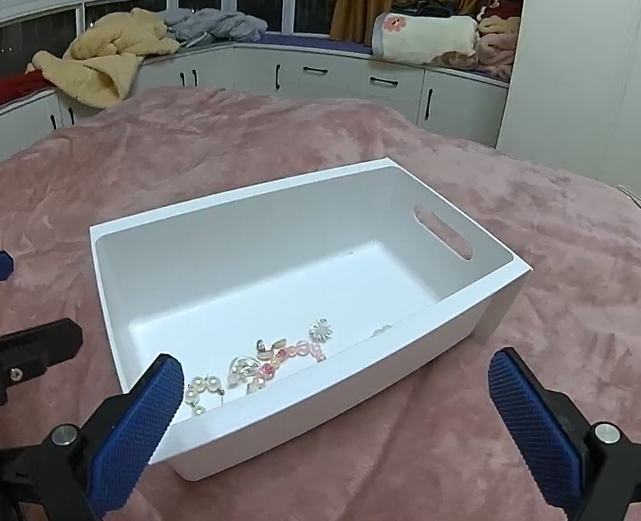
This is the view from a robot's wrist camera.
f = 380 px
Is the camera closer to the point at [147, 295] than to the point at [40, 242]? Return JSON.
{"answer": true}

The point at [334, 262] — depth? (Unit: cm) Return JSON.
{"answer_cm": 40.0}

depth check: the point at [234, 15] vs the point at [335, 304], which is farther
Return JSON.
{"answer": "point at [234, 15]"}

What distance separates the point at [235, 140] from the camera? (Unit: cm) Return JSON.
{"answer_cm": 58.5}

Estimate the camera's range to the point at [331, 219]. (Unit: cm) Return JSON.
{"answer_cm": 36.9}

